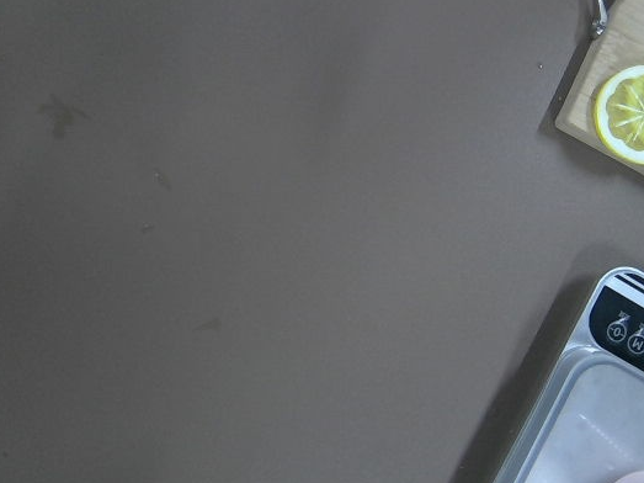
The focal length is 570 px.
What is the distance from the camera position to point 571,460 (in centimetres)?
31.2

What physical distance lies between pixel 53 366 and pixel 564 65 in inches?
13.89

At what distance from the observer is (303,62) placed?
0.340m

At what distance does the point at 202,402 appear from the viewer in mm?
336

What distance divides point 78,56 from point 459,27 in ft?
0.744

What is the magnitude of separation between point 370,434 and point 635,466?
0.486ft

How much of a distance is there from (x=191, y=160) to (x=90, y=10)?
104 mm

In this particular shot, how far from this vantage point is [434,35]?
34.4 centimetres

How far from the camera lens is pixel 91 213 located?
0.333 m

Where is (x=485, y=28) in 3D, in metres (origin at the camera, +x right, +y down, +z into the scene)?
(0.101, -0.131, 0.346)

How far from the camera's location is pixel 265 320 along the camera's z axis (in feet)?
1.110

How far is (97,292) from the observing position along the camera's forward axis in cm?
33.3

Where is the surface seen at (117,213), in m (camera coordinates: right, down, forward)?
(-0.118, -0.016, 0.333)

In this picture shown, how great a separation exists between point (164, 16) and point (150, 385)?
21.4 centimetres

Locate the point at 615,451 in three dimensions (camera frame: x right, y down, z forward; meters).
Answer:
(0.161, 0.116, 0.313)

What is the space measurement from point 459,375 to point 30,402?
248 mm

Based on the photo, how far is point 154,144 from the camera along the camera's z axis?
33.5 centimetres

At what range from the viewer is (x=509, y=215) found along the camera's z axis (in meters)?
0.347
